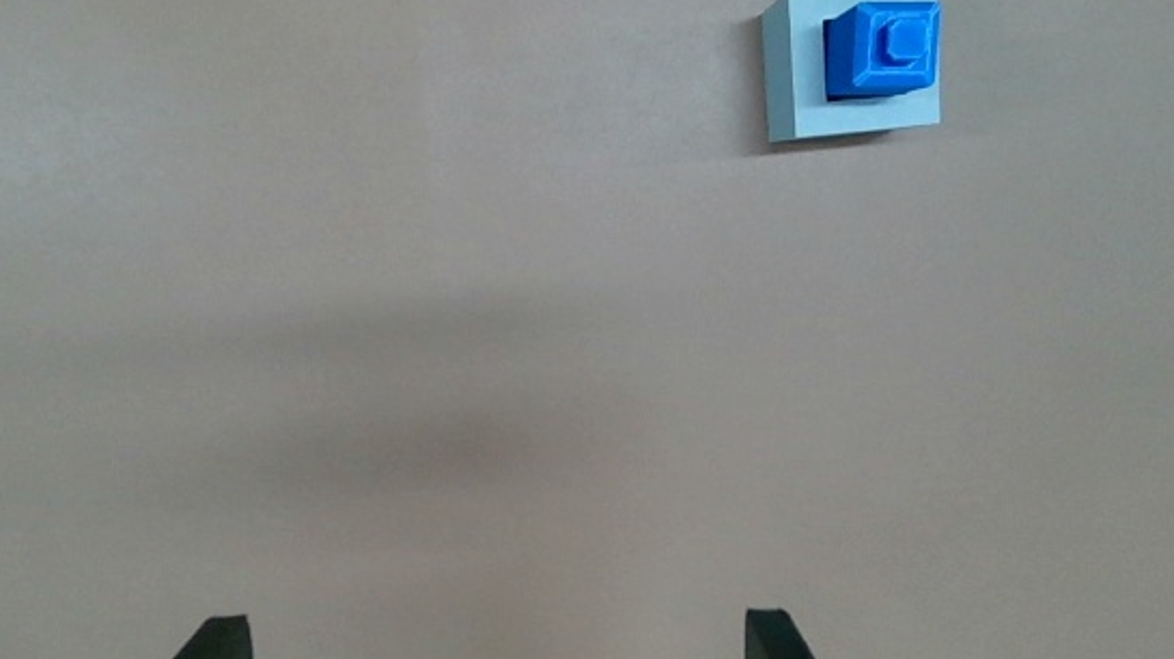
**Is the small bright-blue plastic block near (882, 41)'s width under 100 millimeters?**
yes

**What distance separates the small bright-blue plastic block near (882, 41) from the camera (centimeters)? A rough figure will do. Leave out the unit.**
46

